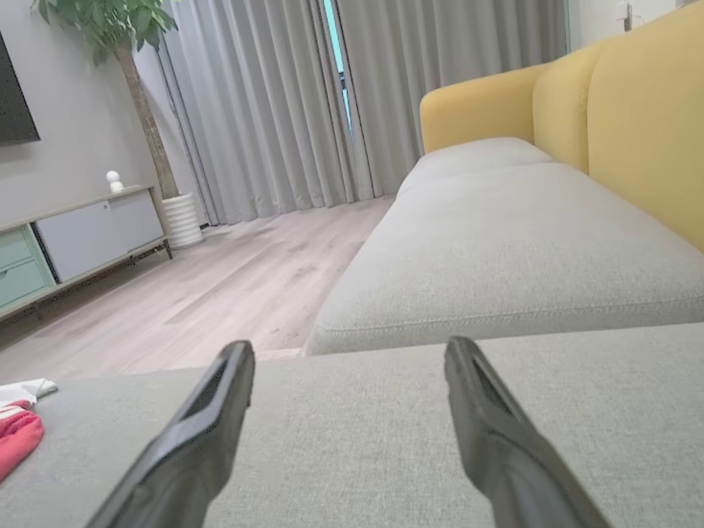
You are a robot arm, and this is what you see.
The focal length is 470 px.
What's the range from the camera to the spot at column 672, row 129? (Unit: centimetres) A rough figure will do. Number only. 80
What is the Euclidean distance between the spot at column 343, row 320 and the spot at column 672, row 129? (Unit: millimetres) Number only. 634
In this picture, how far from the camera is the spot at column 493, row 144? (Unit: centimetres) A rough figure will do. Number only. 231
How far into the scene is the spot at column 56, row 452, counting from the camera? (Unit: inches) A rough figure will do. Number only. 15
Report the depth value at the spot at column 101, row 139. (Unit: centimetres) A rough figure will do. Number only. 318
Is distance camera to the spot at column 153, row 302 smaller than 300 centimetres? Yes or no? yes
